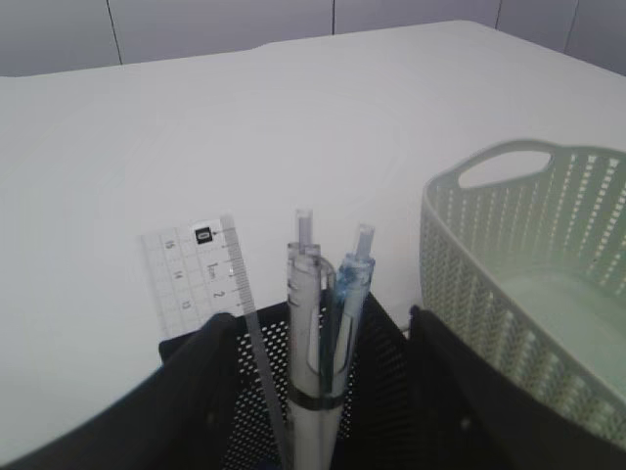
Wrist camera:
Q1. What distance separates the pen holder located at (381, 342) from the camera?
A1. approximately 162 mm

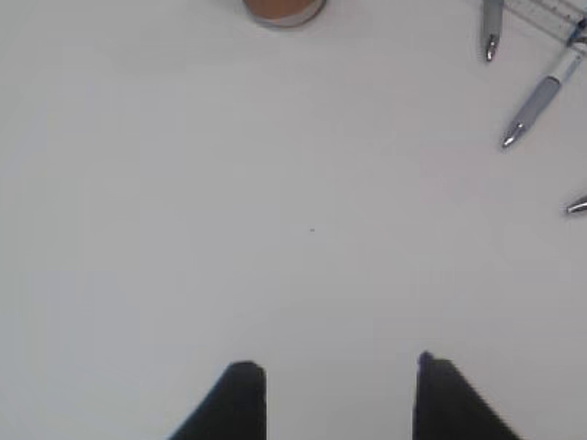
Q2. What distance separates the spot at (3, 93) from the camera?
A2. approximately 432 mm

